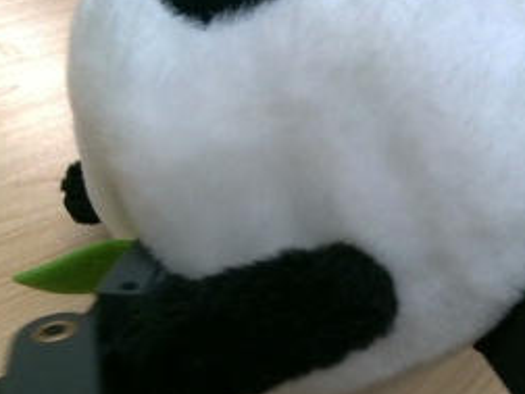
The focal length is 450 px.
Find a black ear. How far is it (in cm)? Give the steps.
Location: (257, 332)
Opposite edges: (235, 268), (261, 392)
Size in pixels = √((261 − 235)² + (392 − 268)²) = 127 px
Physical size ≈ 2.5 cm
Depth = focal length × physical size ÷ size in pixels = 450 × 2.5 ÷ 127 = 8.9 cm
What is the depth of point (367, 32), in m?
0.077
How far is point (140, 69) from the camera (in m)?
0.082
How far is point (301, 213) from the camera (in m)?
0.087
